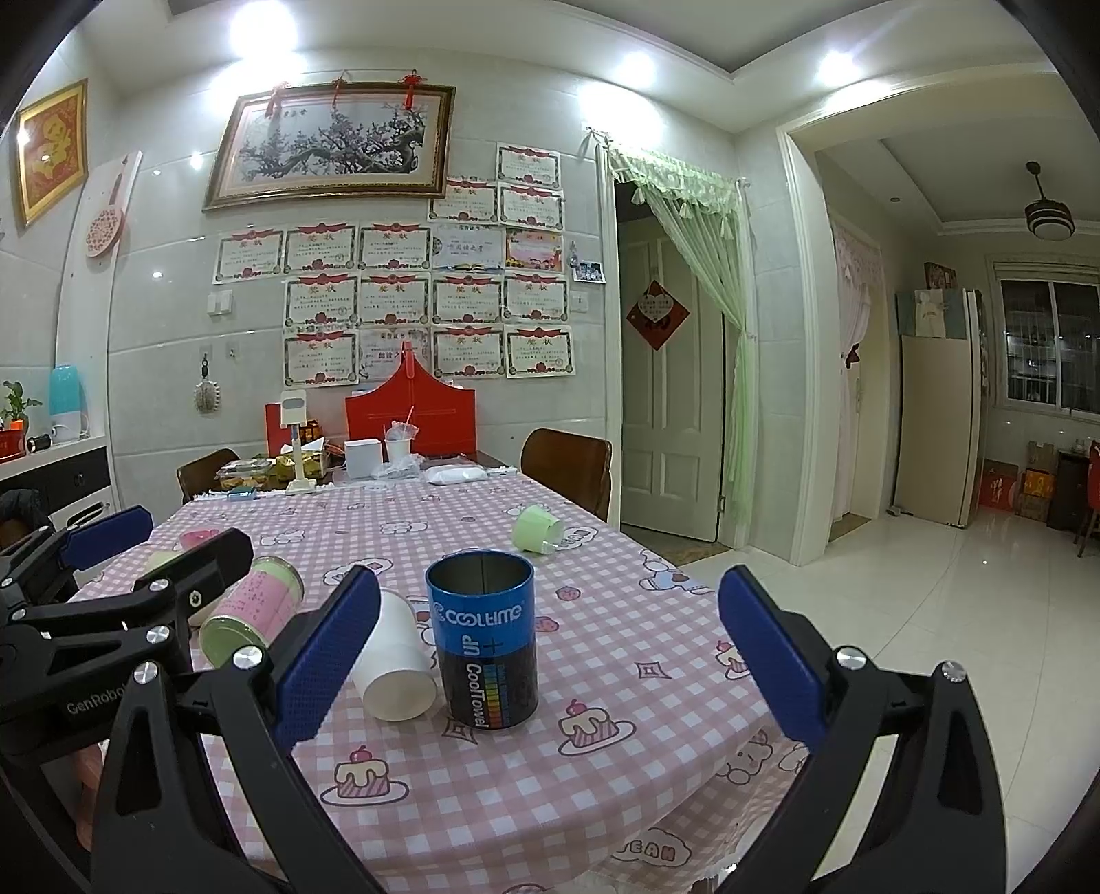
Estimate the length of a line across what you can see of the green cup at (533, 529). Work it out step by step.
Physical size ≈ 6.1 cm
Opposite edges: (516, 520), (556, 543)
Apparent size = √((556 − 516)² + (543 − 520)²) = 46 px
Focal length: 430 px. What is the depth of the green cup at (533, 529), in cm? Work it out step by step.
Distance from the camera = focal length × physical size / apparent size = 430 × 6.1 / 46 = 57.0 cm
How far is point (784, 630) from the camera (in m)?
0.077
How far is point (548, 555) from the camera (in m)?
0.540
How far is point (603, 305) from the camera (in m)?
1.687
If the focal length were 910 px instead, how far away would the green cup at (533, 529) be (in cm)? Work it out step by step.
Distance from the camera = focal length × physical size / apparent size = 910 × 6.1 / 46 = 120.7 cm
